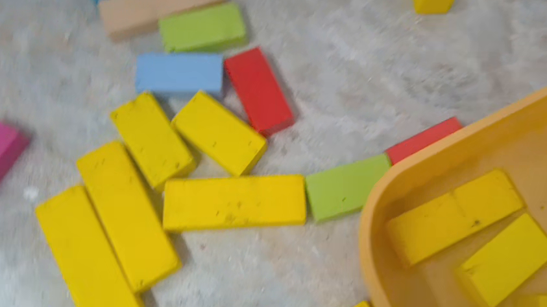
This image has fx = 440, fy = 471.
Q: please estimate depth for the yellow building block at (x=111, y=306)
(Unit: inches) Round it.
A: 10 in.
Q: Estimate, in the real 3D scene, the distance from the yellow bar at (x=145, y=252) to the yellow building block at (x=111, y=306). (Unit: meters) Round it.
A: 0.03 m.
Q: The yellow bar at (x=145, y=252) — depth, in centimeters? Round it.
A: 27 cm.
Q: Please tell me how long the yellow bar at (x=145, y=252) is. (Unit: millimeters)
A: 93 mm.
